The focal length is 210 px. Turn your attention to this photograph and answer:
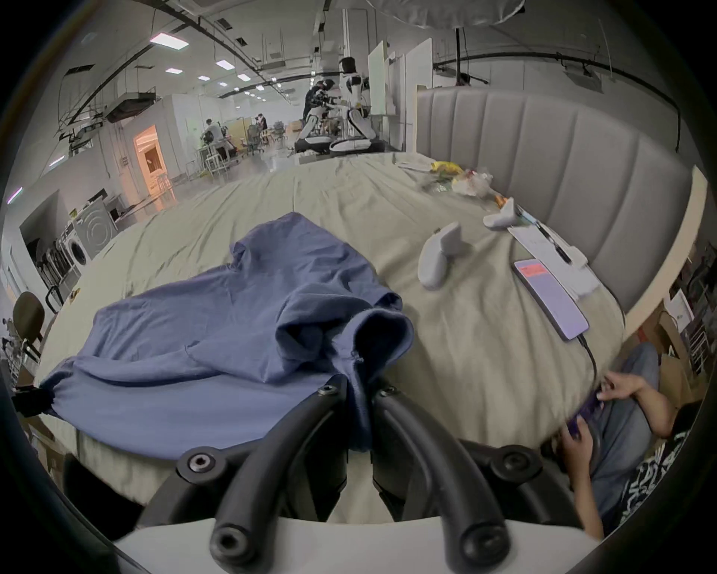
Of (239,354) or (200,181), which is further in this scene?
(200,181)

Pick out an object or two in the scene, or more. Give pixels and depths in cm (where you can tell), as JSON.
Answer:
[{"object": "padded headboard", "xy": [543, 162]}, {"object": "shirt", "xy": [216, 321], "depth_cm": 22.2}, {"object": "phone", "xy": [550, 295]}]

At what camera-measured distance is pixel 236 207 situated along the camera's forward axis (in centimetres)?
52.9

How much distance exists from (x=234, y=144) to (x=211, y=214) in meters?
6.503

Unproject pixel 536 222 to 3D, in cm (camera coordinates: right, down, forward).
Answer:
(44.9, -16.3, 39.6)

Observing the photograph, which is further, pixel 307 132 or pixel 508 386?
pixel 307 132

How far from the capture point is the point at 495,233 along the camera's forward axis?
14.42 inches

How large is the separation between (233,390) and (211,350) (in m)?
0.053

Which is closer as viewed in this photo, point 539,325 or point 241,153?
point 539,325

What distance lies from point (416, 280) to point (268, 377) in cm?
21.6

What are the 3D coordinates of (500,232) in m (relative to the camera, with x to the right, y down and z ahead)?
(0.297, -0.115, 0.370)

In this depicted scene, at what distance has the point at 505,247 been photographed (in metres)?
0.332

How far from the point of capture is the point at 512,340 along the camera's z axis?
205 mm

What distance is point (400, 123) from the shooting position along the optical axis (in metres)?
2.810

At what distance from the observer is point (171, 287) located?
0.243 metres

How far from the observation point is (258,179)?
0.744m

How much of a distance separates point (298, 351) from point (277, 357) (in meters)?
0.028

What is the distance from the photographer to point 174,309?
228mm
